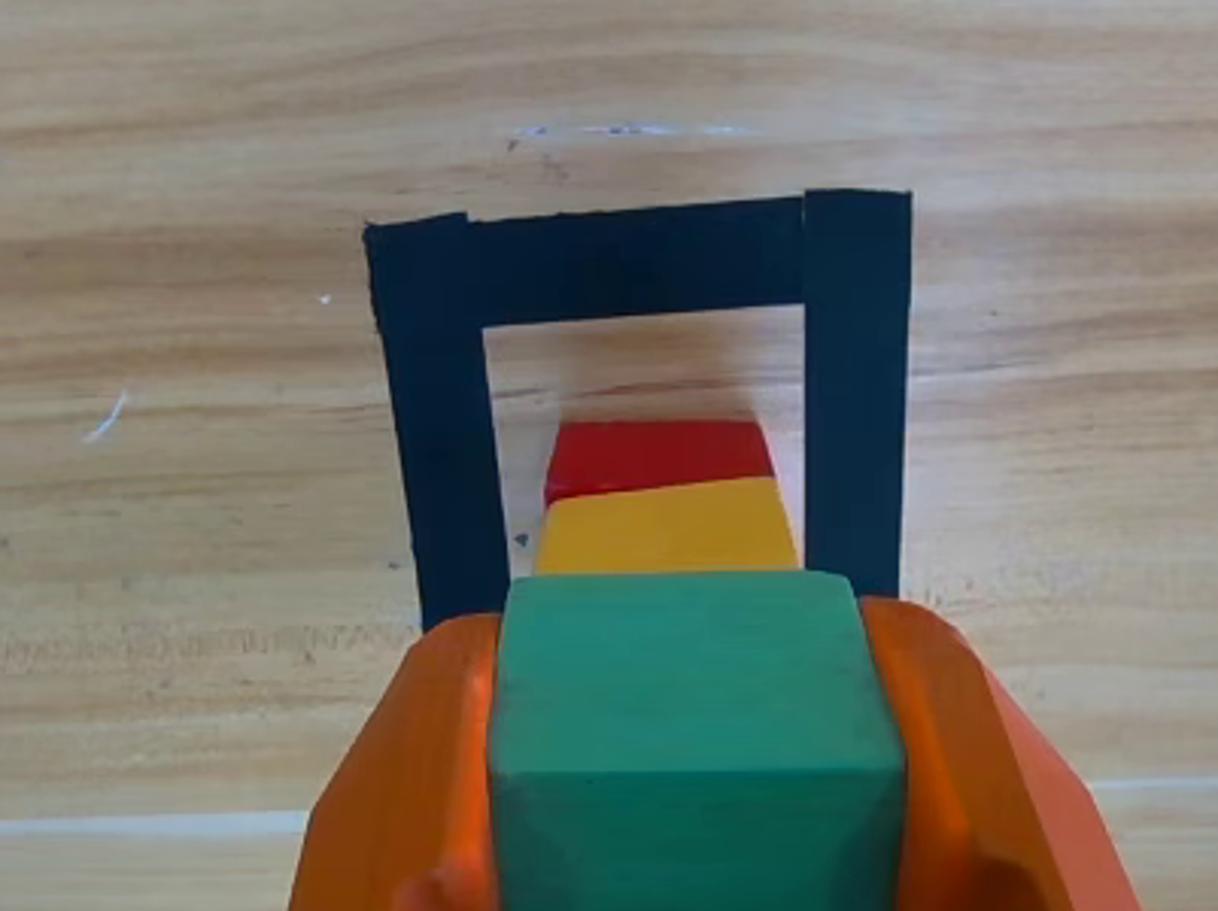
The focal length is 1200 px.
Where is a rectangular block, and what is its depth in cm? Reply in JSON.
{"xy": [691, 757], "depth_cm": 11.5}
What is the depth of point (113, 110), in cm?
21.9
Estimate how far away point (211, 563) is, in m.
0.255
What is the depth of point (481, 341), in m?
0.234
